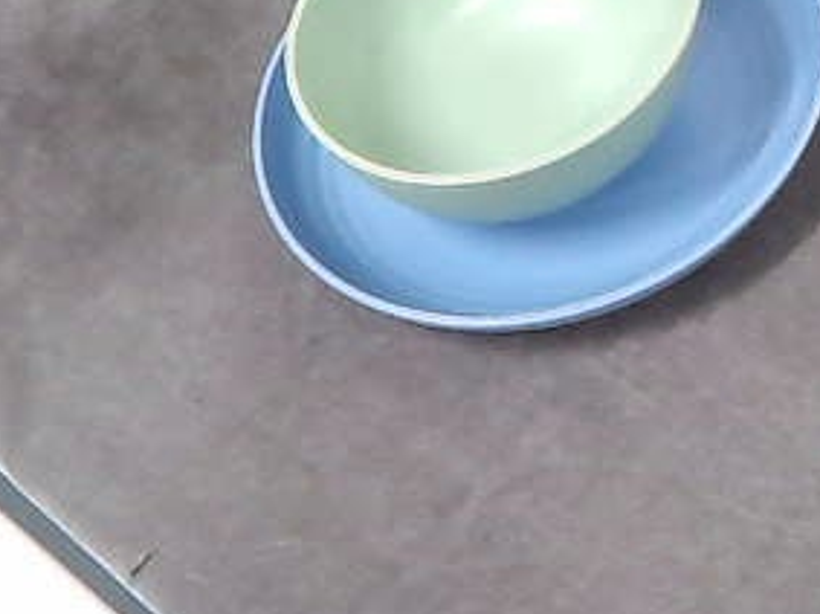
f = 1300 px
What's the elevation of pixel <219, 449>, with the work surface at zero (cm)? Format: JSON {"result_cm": 0.0}
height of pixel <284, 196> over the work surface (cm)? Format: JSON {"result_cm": 1.6}
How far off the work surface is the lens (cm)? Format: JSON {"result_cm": 35.2}
